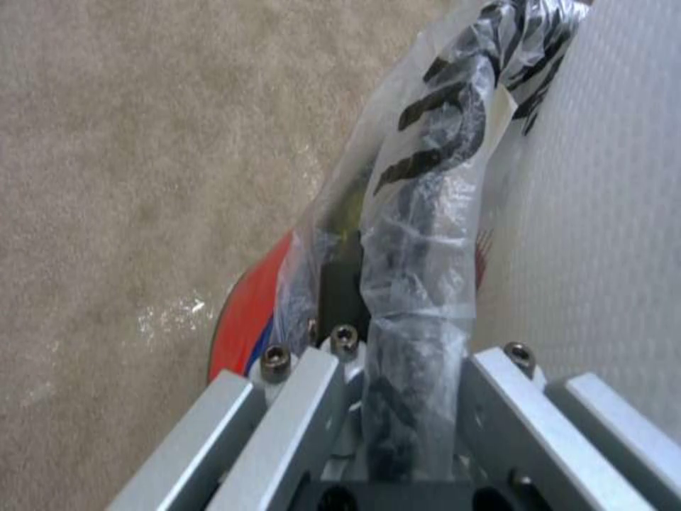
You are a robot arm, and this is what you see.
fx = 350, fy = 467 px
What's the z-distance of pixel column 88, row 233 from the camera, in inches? 16 inches.
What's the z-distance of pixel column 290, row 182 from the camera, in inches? 21 inches.
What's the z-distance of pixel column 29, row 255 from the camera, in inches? 15 inches.
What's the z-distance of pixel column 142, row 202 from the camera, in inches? 17 inches.
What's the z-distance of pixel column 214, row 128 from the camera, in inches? 21 inches.
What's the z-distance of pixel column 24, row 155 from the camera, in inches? 16 inches.
